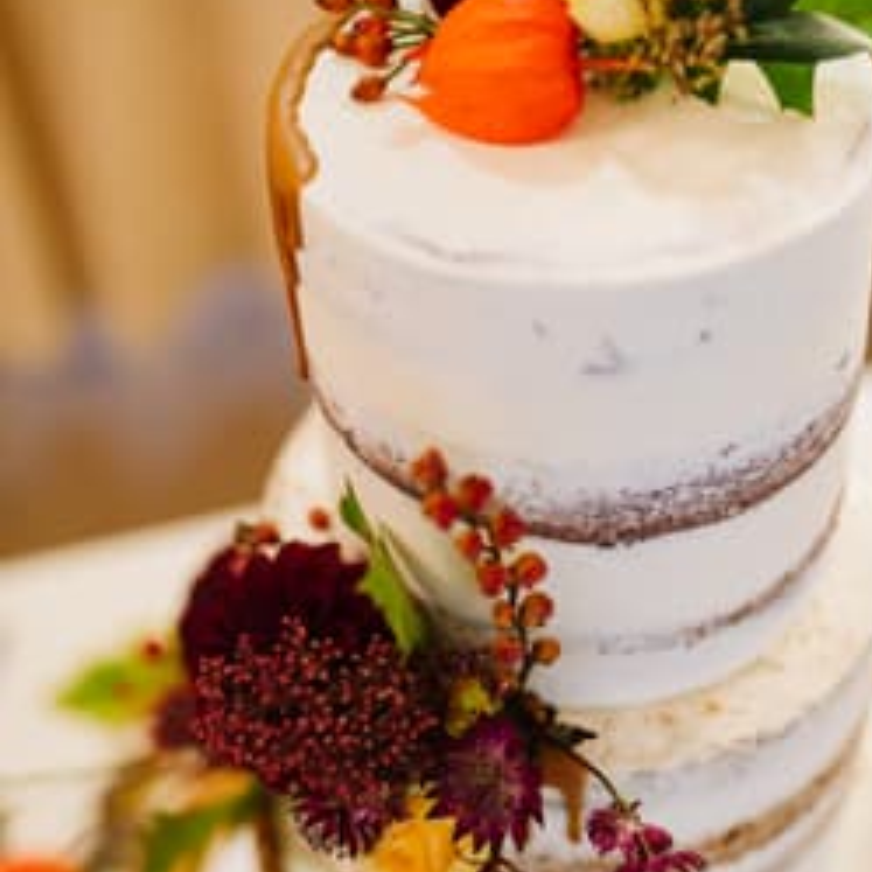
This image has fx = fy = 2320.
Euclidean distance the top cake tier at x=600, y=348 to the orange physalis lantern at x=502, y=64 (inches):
3.0
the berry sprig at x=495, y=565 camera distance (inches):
23.4
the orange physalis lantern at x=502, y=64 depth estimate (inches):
23.0
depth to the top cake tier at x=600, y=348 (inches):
22.9
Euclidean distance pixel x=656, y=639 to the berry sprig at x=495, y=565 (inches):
3.4
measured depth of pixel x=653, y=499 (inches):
24.5
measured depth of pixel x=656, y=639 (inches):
26.3
